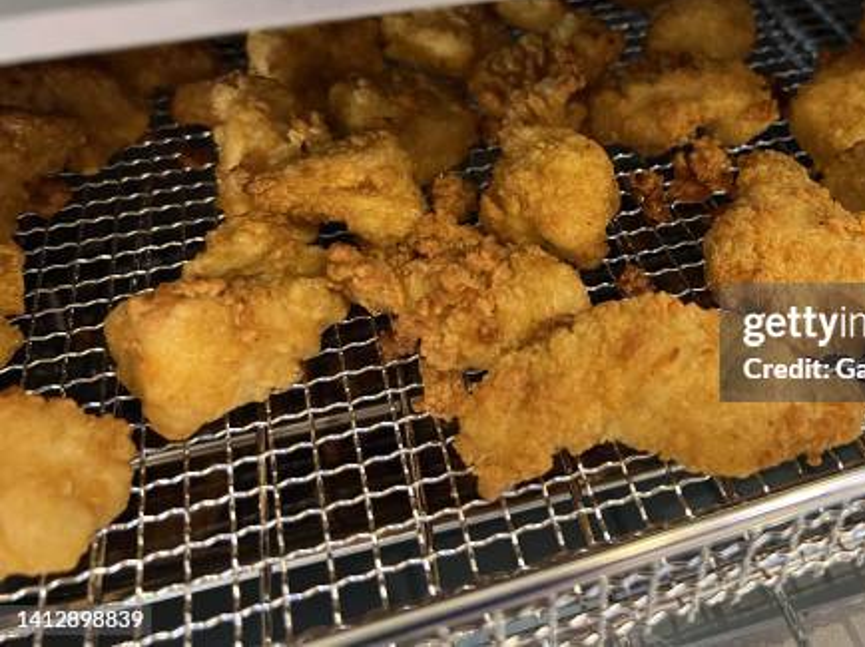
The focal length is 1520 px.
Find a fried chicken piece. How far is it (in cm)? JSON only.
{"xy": [636, 399], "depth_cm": 34.2}
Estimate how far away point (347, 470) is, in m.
0.353
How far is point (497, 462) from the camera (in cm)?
33.6
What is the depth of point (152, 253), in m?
0.403
